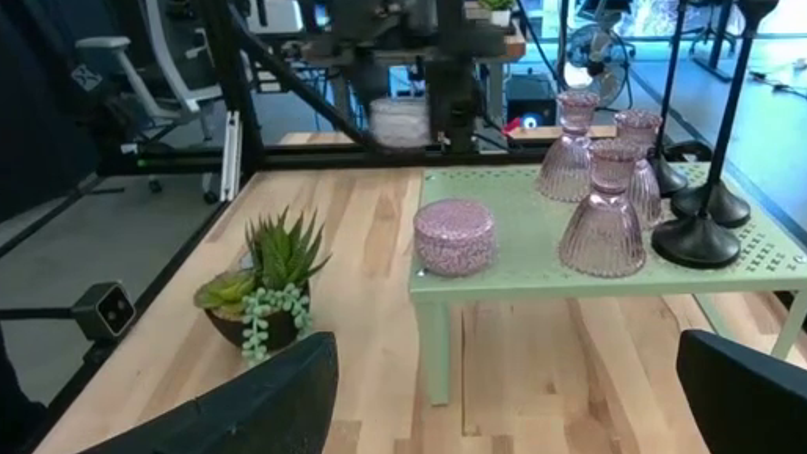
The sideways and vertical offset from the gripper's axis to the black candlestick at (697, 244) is 16.6 centimeters right and 6.2 centimeters down.
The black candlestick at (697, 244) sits 39.8 centimeters from the camera.
